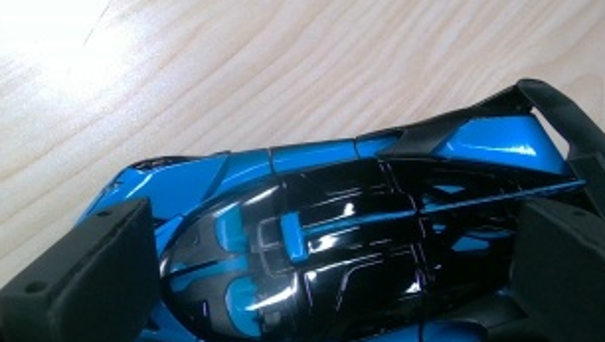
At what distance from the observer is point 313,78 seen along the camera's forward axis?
167 mm

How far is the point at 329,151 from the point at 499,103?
1.97 inches

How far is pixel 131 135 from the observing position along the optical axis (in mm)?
147

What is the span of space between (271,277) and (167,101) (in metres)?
0.090

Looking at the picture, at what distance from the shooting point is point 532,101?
12.0cm

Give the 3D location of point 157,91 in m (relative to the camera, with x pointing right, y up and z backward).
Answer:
(-0.054, 0.029, -0.158)

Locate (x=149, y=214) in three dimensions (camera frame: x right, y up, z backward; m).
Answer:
(-0.031, -0.009, -0.085)

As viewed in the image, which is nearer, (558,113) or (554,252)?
(554,252)

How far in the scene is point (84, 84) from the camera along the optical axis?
15.8 cm

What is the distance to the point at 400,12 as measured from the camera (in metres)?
0.190

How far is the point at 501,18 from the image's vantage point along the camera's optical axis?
193 mm

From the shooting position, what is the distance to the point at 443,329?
0.095 m

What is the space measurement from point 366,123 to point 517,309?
0.082 m

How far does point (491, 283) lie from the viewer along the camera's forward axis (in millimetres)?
98

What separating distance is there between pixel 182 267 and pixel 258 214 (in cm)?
2.2

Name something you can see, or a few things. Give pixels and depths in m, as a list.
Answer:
- blue toy car (339,261): 0.092 m

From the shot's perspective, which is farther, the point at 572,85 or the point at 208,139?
the point at 572,85

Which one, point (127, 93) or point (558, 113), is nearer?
point (558, 113)
